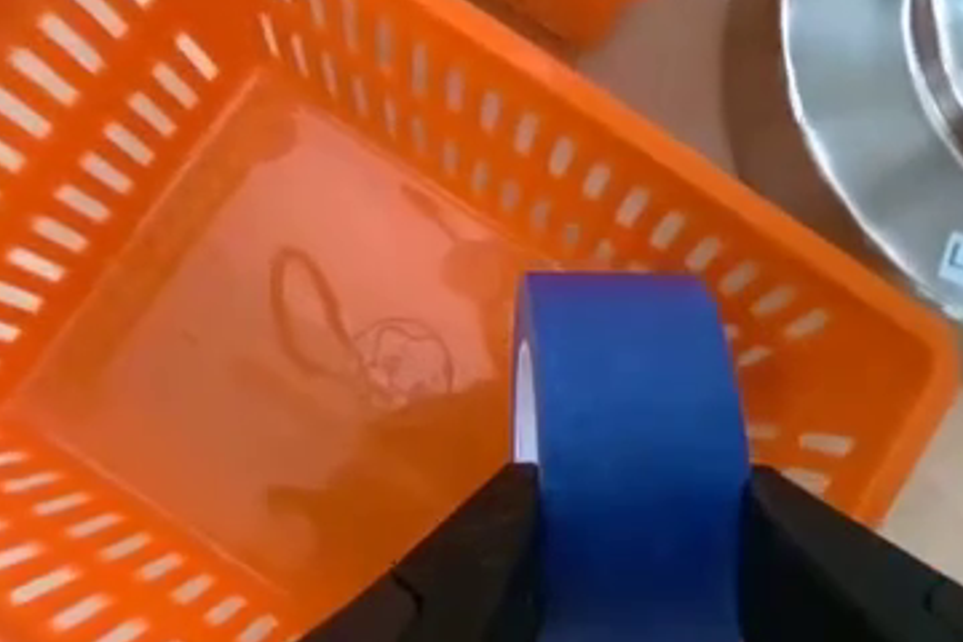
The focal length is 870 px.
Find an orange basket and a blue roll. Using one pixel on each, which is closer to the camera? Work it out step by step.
Orange basket: at (113, 284), depth ≈ 17.4 cm
Blue roll: at (629, 429), depth ≈ 9.7 cm
Depths: 9.7 < 17.4
Answer: blue roll
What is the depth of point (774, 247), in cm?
13.2
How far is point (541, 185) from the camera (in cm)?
15.8
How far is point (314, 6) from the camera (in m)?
0.149
